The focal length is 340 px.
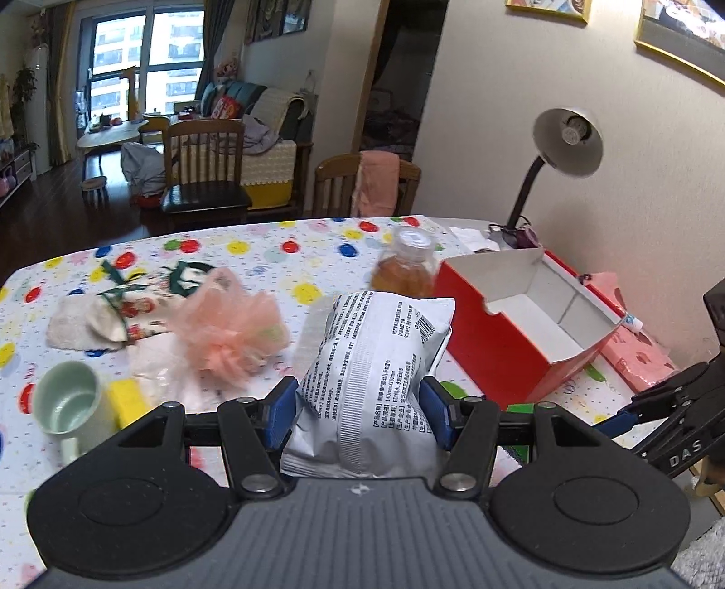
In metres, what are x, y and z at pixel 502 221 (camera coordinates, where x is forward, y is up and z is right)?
(1.003, 0.258, 0.462)

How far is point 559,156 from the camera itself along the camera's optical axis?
0.530 m

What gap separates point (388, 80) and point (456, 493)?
4490mm

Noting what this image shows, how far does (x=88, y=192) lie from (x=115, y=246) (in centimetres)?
293.6

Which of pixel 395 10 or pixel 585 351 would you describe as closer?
pixel 585 351

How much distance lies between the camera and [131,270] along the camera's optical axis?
490mm

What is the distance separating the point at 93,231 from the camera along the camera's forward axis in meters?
1.892

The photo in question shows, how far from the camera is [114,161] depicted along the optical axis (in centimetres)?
285.9

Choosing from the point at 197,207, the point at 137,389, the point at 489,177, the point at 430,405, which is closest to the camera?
the point at 430,405

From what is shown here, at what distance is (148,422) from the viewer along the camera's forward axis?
80 mm

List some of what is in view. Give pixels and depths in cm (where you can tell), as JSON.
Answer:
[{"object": "white printed soft packet", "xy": [373, 380], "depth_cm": 12.5}, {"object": "green mug", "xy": [68, 407]}, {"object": "desk lamp", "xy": [562, 150], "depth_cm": 52.0}, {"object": "pink mesh puff", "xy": [231, 333]}]

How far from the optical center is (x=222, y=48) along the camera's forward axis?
3364 mm

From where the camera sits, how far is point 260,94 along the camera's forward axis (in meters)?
2.381

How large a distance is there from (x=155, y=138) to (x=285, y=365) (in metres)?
4.352

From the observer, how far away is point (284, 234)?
2.161 feet

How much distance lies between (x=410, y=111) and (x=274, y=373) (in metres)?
3.905

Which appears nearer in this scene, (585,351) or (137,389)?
(137,389)

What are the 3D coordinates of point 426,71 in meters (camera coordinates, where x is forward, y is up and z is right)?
(3.043, 2.519, 0.735)
